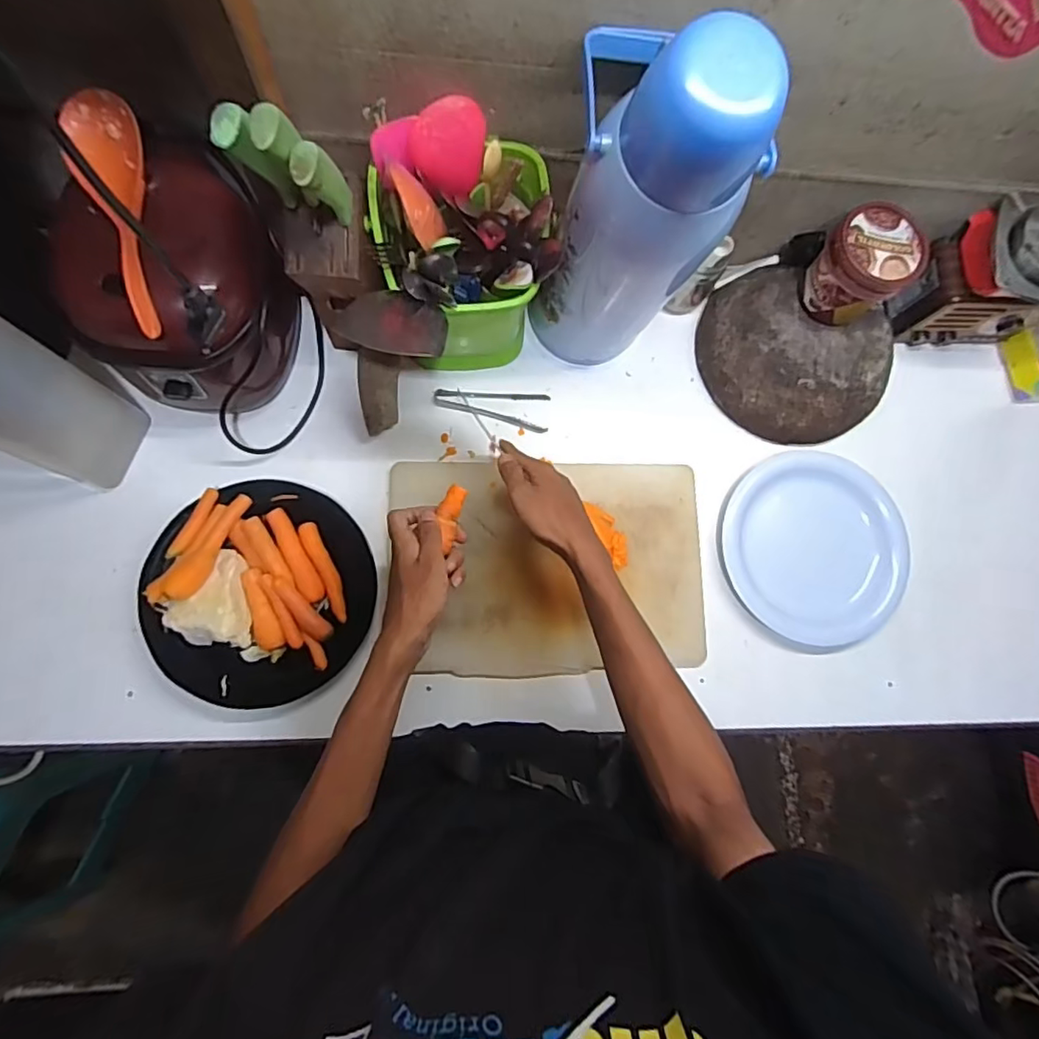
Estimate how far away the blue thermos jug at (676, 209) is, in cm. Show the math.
Edges: (698, 17), (630, 345)
Real span ≈ 29.7 cm
Apparent span = √((698 − 630)² + (345 − 17)²) = 335 px
Focal length ≈ 580 px
Depth = focal length × real span / apparent span = 580 × 29.7 / 335 = 51.4 cm
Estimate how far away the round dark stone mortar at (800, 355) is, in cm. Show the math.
Edges: (695, 354), (894, 354)
Real span ≈ 23.7 cm
Apparent span = 894 − 695 = 199 px
Depth = focal length × real span / apparent span = 580 × 23.7 / 199 = 69.1 cm
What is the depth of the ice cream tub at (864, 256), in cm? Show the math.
Edges: (802, 306), (916, 224)
Real span ≈ 15.1 cm
Apparent span = √((916 − 802)² + (306 − 224)²) = 140 px
Depth = focal length × real span / apparent span = 580 × 15.1 / 140 = 62.6 cm
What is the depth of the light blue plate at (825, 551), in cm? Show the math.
Edges: (811, 450), (811, 652)
Real span ≈ 23.5 cm
Apparent span = 652 − 450 = 202 px
Depth = focal length × real span / apparent span = 580 × 23.5 / 202 = 67.5 cm
